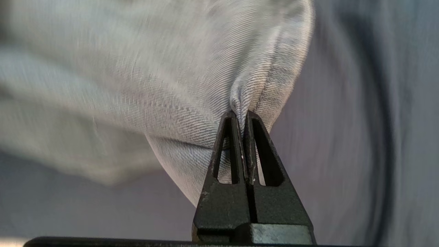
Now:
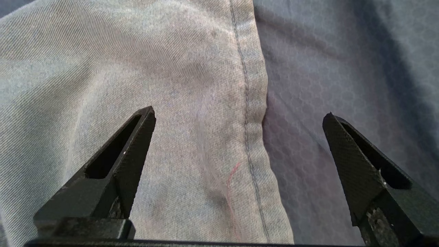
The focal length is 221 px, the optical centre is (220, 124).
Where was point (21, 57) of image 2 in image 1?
out of view
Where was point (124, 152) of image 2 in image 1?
on the gripper
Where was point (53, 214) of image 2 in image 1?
on the gripper
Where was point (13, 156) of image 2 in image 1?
out of view
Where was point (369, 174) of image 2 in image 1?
on the gripper
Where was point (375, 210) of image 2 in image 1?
on the gripper
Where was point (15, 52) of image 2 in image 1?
out of view
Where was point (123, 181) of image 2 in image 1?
on the gripper
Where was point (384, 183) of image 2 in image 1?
on the gripper
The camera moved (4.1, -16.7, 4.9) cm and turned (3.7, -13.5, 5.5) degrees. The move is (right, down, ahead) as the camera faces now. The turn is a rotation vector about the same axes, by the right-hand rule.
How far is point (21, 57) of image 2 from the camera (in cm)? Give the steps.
In image 1: out of view, so can't triangulate
Depth ≈ 19.6 cm
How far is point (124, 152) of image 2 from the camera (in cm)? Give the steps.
In image 1: it moves with the camera, so can't triangulate
Depth ≈ 8.2 cm
